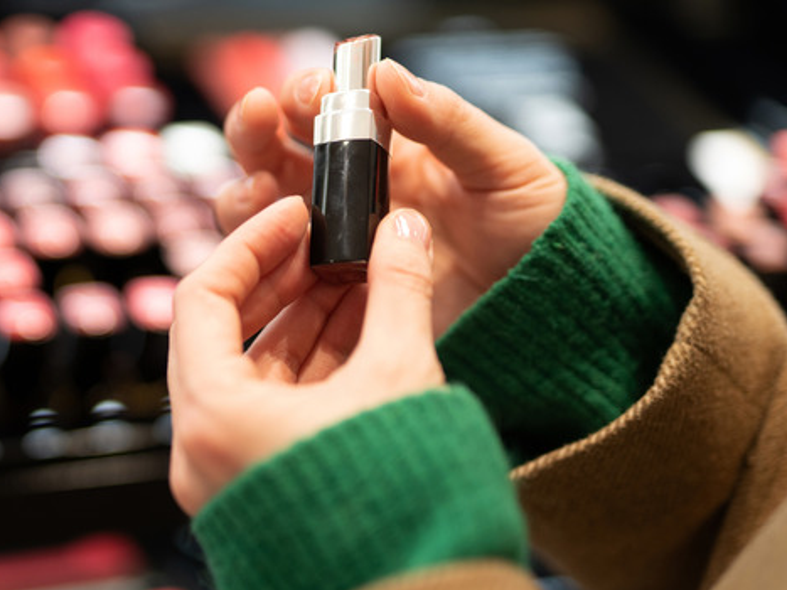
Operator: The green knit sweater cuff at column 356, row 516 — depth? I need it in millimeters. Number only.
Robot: 551
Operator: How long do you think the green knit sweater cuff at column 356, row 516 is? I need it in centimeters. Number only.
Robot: 9.5
